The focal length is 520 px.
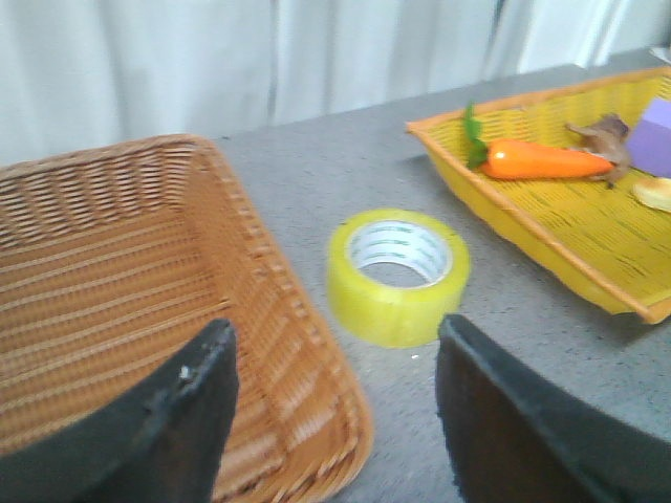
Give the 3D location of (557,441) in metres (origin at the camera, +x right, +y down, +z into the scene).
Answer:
(0.027, 0.026, 0.065)

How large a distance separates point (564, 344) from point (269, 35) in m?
0.412

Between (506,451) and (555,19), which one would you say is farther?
(555,19)

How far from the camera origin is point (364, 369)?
14.86 inches

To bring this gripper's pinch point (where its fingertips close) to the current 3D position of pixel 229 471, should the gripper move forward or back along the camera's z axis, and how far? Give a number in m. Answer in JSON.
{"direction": "forward", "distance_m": 0.184}

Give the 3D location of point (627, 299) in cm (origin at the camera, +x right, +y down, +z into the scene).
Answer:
(19.8, 4.7, 35.5)

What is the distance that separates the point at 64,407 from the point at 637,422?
14.88 inches

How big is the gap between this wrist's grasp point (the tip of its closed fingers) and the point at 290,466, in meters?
0.207

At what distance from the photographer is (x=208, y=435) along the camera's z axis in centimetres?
9.2

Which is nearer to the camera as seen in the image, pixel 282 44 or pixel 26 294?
pixel 26 294

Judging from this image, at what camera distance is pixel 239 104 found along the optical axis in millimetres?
579

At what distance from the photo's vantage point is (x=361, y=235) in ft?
1.412

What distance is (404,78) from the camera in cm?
69.6

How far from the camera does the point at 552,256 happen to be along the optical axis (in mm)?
409

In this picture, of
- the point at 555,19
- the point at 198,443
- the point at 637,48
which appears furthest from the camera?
the point at 637,48

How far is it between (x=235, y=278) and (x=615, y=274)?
1.075 feet

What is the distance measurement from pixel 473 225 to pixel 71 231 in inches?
14.36

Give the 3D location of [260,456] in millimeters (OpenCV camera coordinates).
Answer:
(-45, 134, 309)

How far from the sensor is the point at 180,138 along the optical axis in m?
0.458

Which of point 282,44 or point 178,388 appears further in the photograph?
point 282,44

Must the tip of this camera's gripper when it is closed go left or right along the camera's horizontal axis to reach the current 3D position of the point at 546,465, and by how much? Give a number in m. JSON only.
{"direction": "right", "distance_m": 0.026}

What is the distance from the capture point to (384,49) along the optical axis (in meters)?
0.651

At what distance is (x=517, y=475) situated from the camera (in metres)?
0.074

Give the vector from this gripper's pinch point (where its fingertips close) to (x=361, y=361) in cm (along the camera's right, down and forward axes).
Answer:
(1.9, 6.4, 26.7)

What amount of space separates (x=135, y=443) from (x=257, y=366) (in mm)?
300

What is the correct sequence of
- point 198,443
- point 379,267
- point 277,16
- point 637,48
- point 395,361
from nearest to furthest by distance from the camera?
point 198,443
point 395,361
point 379,267
point 277,16
point 637,48

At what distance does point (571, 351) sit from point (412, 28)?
0.436m
